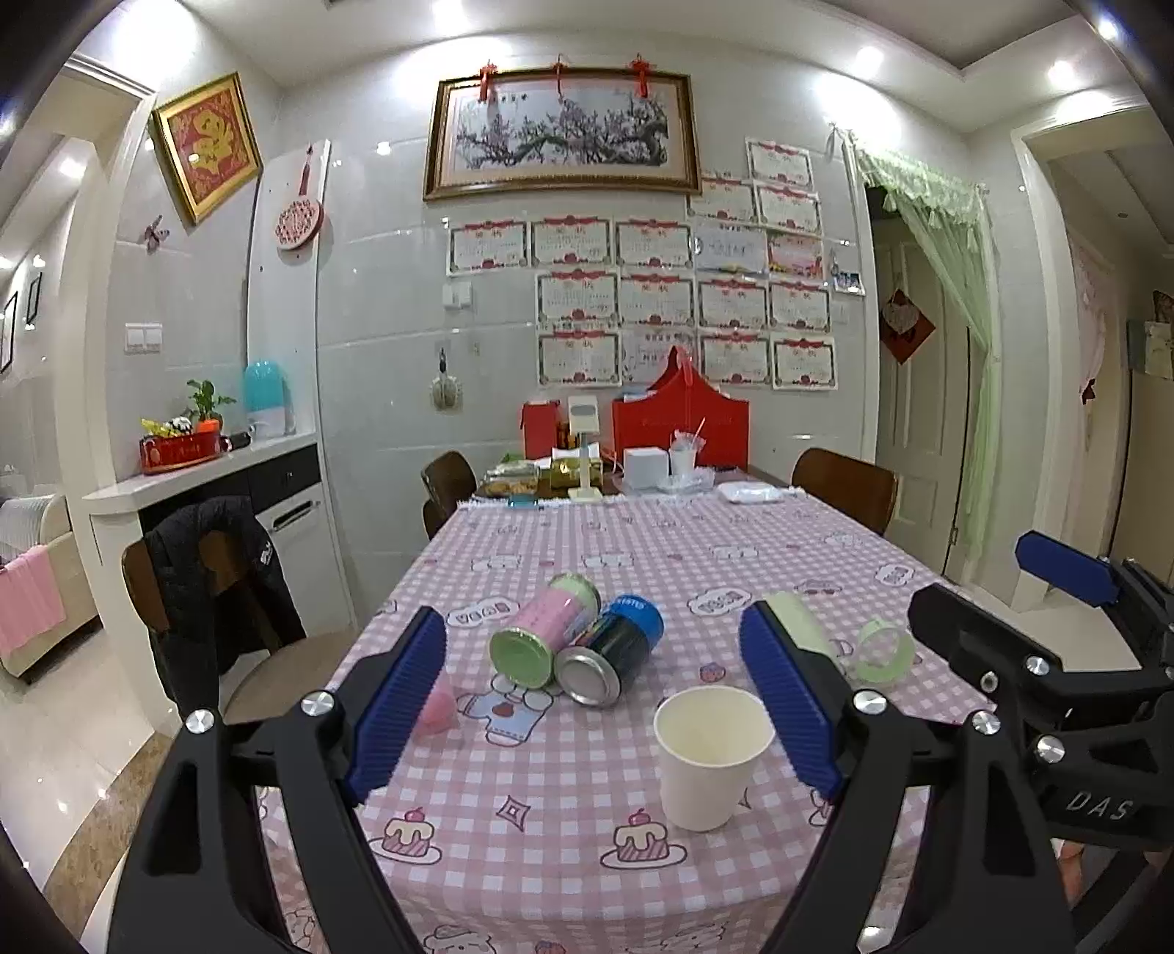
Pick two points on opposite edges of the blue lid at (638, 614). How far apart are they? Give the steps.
True size ~ 5.7 cm
Opposite edges: (617, 597), (662, 634)
Size in the image = sqrt((662 - 617)**2 + (634 - 597)**2) = 58 px
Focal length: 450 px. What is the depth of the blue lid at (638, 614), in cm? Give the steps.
Distance = focal length * true size / size in the image = 450 * 5.7 / 58 = 44.2 cm
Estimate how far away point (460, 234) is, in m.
1.315
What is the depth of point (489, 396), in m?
1.457
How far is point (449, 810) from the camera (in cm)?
25.0
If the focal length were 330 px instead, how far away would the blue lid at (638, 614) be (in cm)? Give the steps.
Distance = focal length * true size / size in the image = 330 * 5.7 / 58 = 32.4 cm
